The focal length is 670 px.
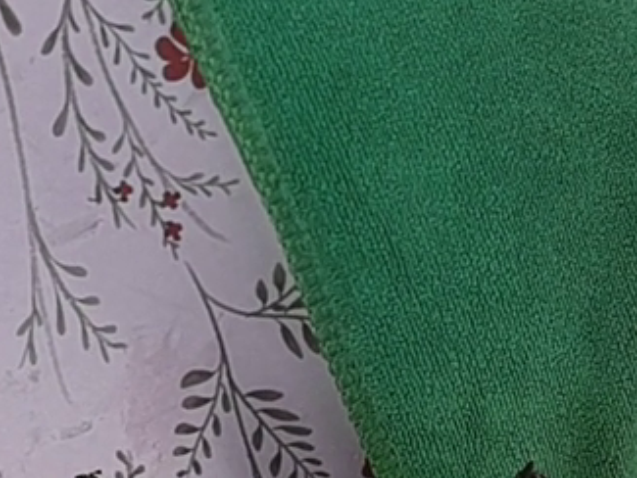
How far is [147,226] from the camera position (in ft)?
0.444

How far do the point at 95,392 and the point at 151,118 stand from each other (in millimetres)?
59

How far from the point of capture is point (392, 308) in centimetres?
13.8

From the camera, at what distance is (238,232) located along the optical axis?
139 millimetres

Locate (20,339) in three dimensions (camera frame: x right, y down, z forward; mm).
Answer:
(-62, 22, 131)

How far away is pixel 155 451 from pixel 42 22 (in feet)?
0.314

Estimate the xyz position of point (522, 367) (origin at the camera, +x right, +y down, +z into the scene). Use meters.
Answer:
(0.046, 0.029, 0.145)

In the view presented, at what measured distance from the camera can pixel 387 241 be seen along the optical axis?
0.451 ft

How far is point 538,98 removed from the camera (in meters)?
0.144

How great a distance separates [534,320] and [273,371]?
5.9 cm

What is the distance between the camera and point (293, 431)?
0.469 feet

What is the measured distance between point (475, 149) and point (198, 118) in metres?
0.060

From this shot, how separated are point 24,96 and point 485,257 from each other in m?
0.104

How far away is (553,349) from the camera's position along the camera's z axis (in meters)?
0.146

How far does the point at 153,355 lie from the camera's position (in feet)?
0.448

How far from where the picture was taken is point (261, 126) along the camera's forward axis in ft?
0.436

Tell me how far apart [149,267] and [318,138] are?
0.144ft

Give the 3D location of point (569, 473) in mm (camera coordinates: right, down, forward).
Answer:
(61, 58, 149)
